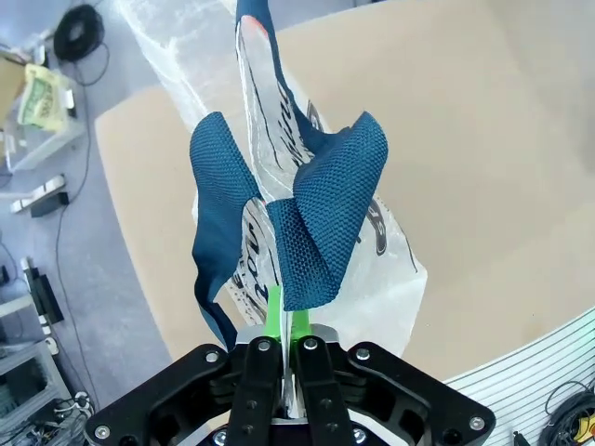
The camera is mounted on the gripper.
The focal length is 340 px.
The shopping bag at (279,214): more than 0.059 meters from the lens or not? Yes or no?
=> yes
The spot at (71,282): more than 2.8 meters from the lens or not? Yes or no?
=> no
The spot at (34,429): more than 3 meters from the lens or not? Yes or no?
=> no
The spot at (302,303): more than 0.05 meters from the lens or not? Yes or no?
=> yes
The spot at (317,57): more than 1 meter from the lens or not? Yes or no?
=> no
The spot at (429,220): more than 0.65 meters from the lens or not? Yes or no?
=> no
